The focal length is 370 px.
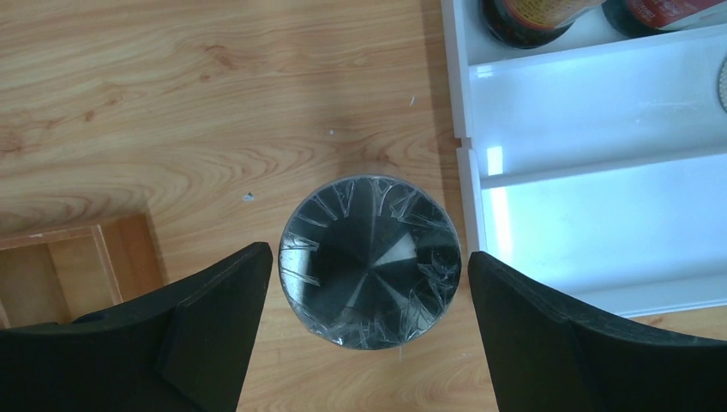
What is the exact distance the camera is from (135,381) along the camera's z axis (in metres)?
0.067

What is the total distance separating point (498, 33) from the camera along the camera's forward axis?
0.242m

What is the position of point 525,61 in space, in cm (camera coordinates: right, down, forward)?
(11.0, -10.5, 26.0)

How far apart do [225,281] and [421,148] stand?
0.666 feet

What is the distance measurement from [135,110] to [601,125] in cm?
35.1

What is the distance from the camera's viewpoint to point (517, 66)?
0.868 ft

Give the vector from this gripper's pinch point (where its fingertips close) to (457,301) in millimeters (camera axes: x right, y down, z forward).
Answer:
(72, 56, 152)

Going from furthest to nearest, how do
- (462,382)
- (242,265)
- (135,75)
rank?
1. (462,382)
2. (135,75)
3. (242,265)

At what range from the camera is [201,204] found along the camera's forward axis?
0.293 m

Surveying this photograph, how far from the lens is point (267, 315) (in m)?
0.308

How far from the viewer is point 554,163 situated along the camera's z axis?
278mm

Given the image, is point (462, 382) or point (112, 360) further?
point (462, 382)

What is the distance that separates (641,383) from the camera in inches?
2.12

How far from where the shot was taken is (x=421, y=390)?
31.7 cm

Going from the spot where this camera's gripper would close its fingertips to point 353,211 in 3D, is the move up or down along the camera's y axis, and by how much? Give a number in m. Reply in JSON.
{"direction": "up", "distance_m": 0.018}

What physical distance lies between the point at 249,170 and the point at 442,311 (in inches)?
7.97

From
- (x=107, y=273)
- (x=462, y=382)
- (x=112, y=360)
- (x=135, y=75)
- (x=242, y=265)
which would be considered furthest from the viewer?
(x=462, y=382)

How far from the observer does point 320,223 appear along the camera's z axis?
0.135 m

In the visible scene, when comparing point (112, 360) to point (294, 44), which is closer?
point (112, 360)

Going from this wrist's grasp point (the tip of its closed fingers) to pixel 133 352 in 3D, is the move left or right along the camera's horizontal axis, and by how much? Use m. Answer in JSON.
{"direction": "left", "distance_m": 0.042}

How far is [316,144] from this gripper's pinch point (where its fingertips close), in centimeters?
15.4

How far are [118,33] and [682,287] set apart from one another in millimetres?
465

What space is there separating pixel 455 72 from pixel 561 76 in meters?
0.086

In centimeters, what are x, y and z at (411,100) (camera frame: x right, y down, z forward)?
(3.0, -8.1, 27.4)

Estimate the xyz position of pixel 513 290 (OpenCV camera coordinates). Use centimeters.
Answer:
(4.0, 2.2, 10.2)

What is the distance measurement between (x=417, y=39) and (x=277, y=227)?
0.176 metres

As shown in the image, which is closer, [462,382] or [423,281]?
[423,281]
